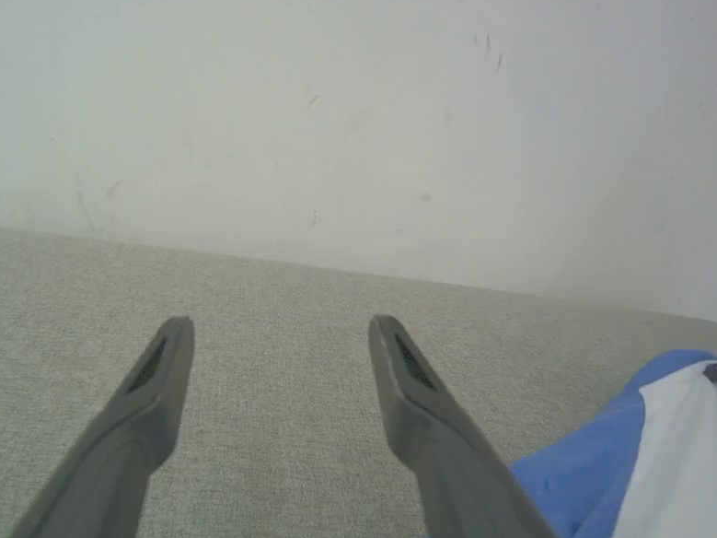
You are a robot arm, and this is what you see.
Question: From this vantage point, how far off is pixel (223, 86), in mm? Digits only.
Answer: 441

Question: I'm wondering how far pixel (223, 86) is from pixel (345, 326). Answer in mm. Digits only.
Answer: 285

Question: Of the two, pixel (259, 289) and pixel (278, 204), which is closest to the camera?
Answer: pixel (259, 289)

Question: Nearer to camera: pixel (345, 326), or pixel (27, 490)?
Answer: pixel (27, 490)

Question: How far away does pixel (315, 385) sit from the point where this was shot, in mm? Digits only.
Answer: 256

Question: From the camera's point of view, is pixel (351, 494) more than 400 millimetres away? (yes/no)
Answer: no

